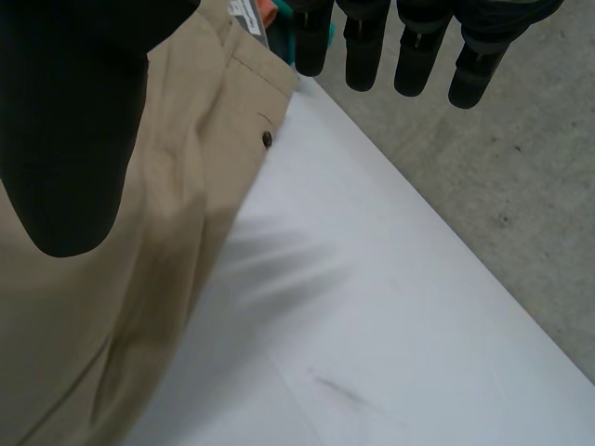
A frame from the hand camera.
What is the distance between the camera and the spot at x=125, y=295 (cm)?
19.0 centimeters
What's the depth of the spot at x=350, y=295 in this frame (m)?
0.308 meters
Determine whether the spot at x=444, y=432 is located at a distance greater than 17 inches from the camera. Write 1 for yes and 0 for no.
0
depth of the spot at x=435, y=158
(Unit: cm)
67.2 centimeters
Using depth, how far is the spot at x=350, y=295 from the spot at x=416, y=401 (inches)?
3.6 inches
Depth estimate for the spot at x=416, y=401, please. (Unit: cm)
26.7 centimeters
